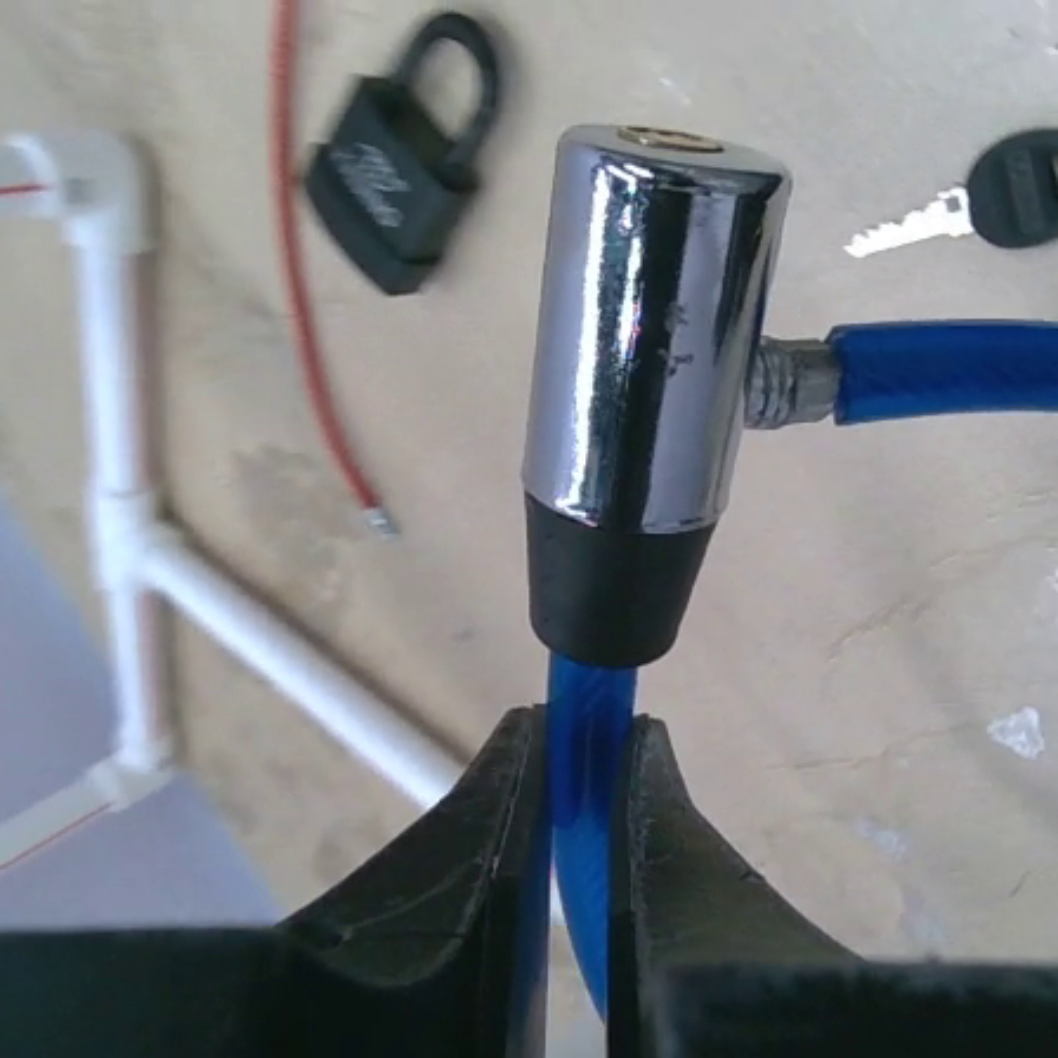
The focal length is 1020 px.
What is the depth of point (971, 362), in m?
0.117
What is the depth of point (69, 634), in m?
0.696
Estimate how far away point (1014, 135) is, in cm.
23.9
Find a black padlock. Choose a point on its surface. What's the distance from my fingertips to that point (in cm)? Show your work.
Where the fingertips would meet: at (588, 742), depth ≈ 14.8 cm
Black padlock: at (395, 183), depth ≈ 33.2 cm
Forward = object depth - fingertip depth = 33.2 - 14.8 = 18.4 cm
Right of the fingertips ≈ -7.4 cm
Down from the fingertips ≈ -15.3 cm
Distance = √(forward² + right² + down²) = √(18.4² + (-7.4)² + (-15.3)²) = 25.0 cm
